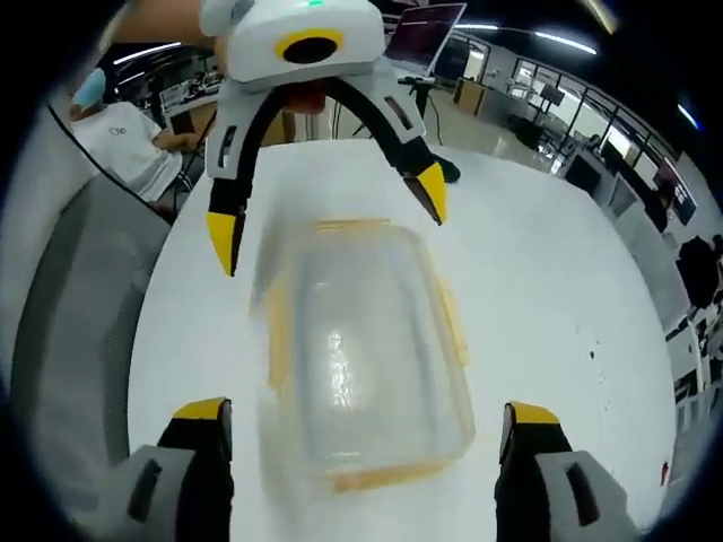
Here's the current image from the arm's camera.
> Estimate the real-world distance between the container at pixel (362, 350) and the surface at (521, 287). [inches]
8.7
> Please tell me the depth of the surface at (425, 443) as seen from the camera. [inches]
6.6
> distance from camera to the container at pixel (362, 350) in inches?
8.2
> Depth estimate for the surface at (513, 367), please. [inches]
8.1
> Which object, the surface at (521, 287) or the surface at (253, 472), has more distance to the camera?
surface at (521, 287)
> what is distance of the surface at (451, 480) to the camera
[inches]
5.8
> Give the 3D distance separating the surface at (451, 480) and the surface at (515, 181). [inches]
22.4
> From this vantage point, how far off is the surface at (515, 181) in inches?
16.7
